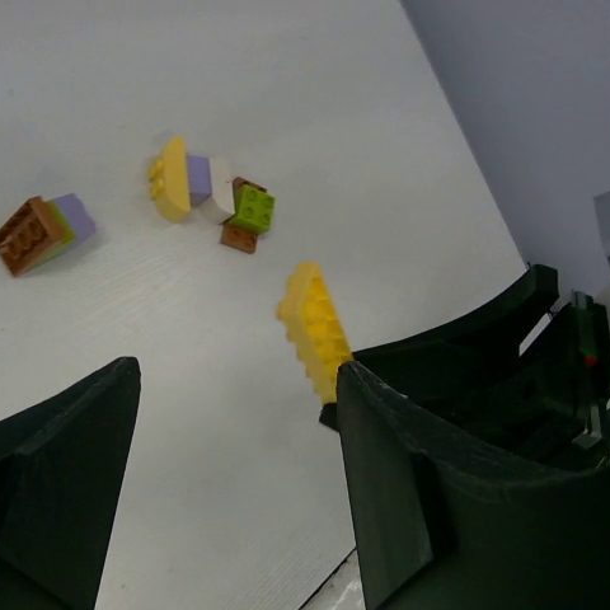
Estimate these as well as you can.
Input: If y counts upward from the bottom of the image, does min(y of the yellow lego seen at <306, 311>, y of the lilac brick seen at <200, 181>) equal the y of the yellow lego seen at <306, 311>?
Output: Yes.
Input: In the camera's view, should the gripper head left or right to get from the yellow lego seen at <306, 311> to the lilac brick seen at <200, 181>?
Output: Left.
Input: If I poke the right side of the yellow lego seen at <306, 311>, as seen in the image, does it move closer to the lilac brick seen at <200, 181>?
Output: Yes.
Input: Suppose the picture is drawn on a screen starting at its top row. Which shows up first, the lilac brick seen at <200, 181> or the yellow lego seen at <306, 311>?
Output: The lilac brick.
